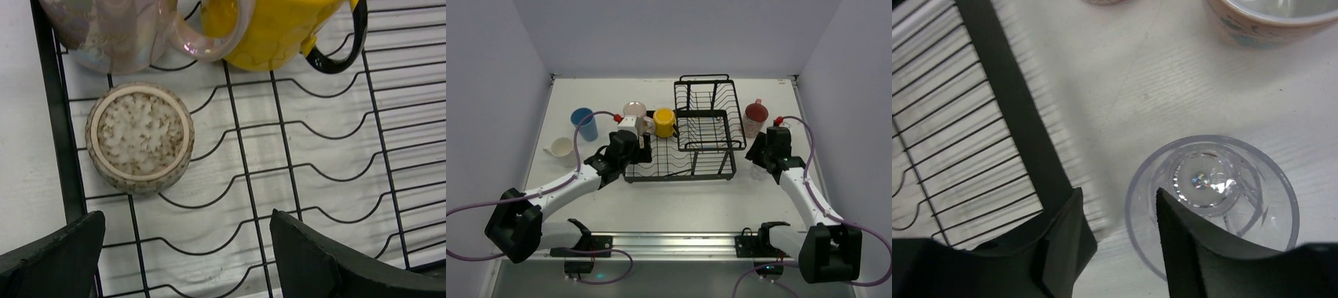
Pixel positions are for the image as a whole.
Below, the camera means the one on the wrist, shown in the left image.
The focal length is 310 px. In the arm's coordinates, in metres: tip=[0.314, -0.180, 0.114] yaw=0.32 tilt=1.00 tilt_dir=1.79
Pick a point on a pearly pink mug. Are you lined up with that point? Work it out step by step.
Pearly pink mug: pixel (118, 28)
Going straight down, the gripper lands at: (170, 233)
Error right in the picture ≈ -0.038 m
Error up in the picture ≈ 0.116 m
Picture right, in the arm's axes = (cos(yaw), sin(yaw)) = (cos(0.32), sin(0.32)) = (0.949, 0.315)
Picture up, in the arm's axes = (-sin(yaw), cos(yaw)) = (-0.315, 0.949)
Move = error right × picture right + error up × picture up = -0.038 × (0.949, 0.315) + 0.116 × (-0.315, 0.949) = (-0.073, 0.098) m
New position = tip + move = (0.314, -0.180) + (-0.073, 0.098) = (0.241, -0.082) m
Length of the move = √((-0.073)² + 0.098²) = 0.122 m
Lined up (within 0.02 m)? 0.122 ≥ 0.02, so no
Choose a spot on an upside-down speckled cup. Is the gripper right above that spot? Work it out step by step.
Upside-down speckled cup: pixel (139, 137)
Going straight down, the gripper lands at: (170, 233)
Error right in the picture ≈ -0.024 m
Error up in the picture ≈ 0.057 m
Picture right, in the arm's axes = (cos(yaw), sin(yaw)) = (cos(0.32), sin(0.32)) = (0.949, 0.315)
Picture up, in the arm's axes = (-sin(yaw), cos(yaw)) = (-0.315, 0.949)
Move = error right × picture right + error up × picture up = -0.024 × (0.949, 0.315) + 0.057 × (-0.315, 0.949) = (-0.041, 0.047) m
New position = tip + move = (0.314, -0.180) + (-0.041, 0.047) = (0.273, -0.133) m
Length of the move = √((-0.041)² + 0.047²) = 0.062 m
Lined up (within 0.02 m)? 0.062 ≥ 0.02, so no
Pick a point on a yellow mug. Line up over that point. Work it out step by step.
Yellow mug: pixel (283, 24)
Going straight down, the gripper lands at: (170, 233)
Error right in the picture ≈ 0.057 m
Error up in the picture ≈ 0.122 m
Picture right, in the arm's axes = (cos(yaw), sin(yaw)) = (cos(0.32), sin(0.32)) = (0.949, 0.315)
Picture up, in the arm's axes = (-sin(yaw), cos(yaw)) = (-0.315, 0.949)
Move = error right × picture right + error up × picture up = 0.057 × (0.949, 0.315) + 0.122 × (-0.315, 0.949) = (0.016, 0.134) m
New position = tip + move = (0.314, -0.180) + (0.016, 0.134) = (0.330, -0.046) m
Length of the move = √(0.016² + 0.134²) = 0.135 m
Lined up before the move (within 0.02 m)? 0.135 ≥ 0.02, so no
